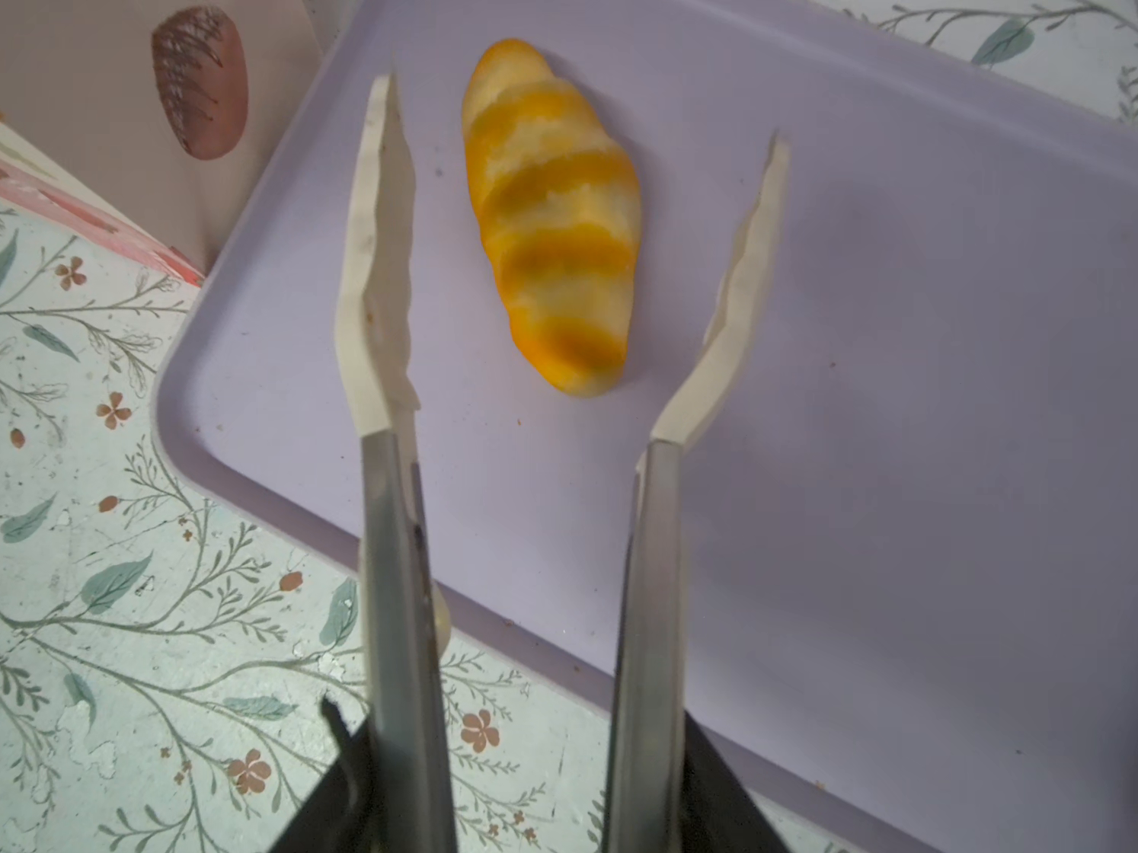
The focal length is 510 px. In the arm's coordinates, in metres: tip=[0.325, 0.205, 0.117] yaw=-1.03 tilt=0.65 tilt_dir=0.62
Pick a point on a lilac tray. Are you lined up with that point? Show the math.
Lilac tray: at (912, 395)
Spot straight below the gripper: (543, 639)
Error right in the picture ~ 0.144 m
Error up in the picture ~ 0.084 m
Picture right, in the arm's axes = (cos(yaw), sin(yaw)) = (cos(-1.03), sin(-1.03)) = (0.515, -0.857)
Picture up, in the arm's axes = (-sin(yaw), cos(yaw)) = (0.857, 0.515)
Move = error right * picture right + error up * picture up = 0.144 * (0.515, -0.857) + 0.084 * (0.857, 0.515) = (0.146, -0.080) m
New position = tip + move = (0.325, 0.205) + (0.146, -0.080) = (0.471, 0.125) m
Length of the move = sqrt(0.146**2 + (-0.080)**2) = 0.166 m
Lined up (within 0.02 m)? 0.166 >= 0.02, so no
